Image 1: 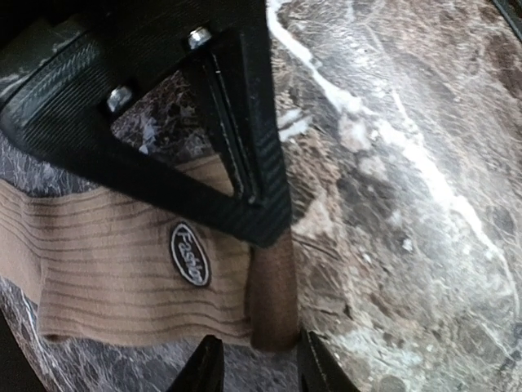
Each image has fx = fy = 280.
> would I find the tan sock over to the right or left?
left
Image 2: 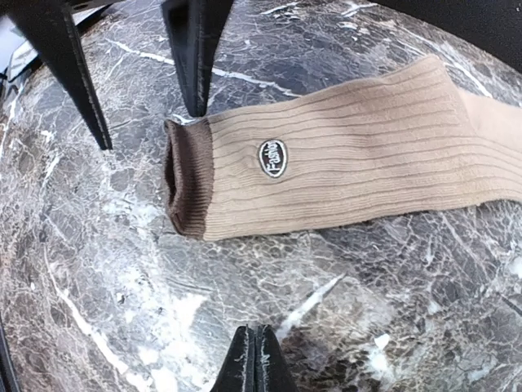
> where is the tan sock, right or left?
right
